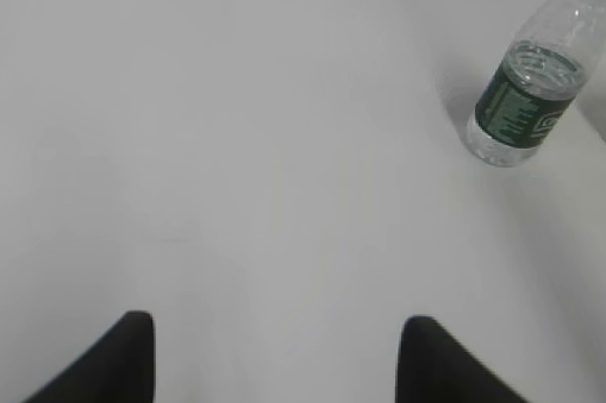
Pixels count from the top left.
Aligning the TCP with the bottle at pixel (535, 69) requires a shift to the right.
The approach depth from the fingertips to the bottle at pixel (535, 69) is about 0.320 meters.
